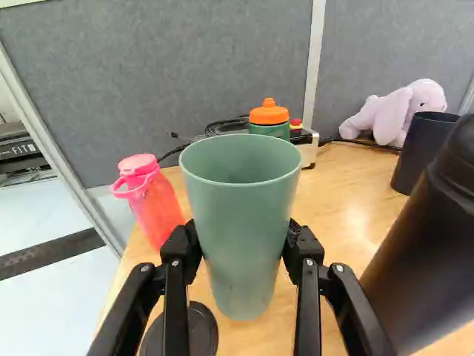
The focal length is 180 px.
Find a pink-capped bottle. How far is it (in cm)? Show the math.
Location: (150, 196)
Opposite edges: (133, 210), (169, 183)
Apparent size = sqrt((169 - 133)^2 + (210 - 183)^2) = 45 px
True size ≈ 6.4 cm
Depth = focal length * true size / apparent size = 180 * 6.4 / 45 = 25.6 cm
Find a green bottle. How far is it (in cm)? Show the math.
Location: (267, 119)
Opposite edges: (250, 114), (288, 121)
Apparent size = sqrt((288 - 250)^2 + (121 - 114)^2) = 39 px
True size ≈ 6.7 cm
Depth = focal length * true size / apparent size = 180 * 6.7 / 39 = 30.9 cm
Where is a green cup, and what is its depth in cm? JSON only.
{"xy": [241, 177], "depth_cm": 15.7}
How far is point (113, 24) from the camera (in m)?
0.43
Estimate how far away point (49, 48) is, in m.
0.42
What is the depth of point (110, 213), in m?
0.72
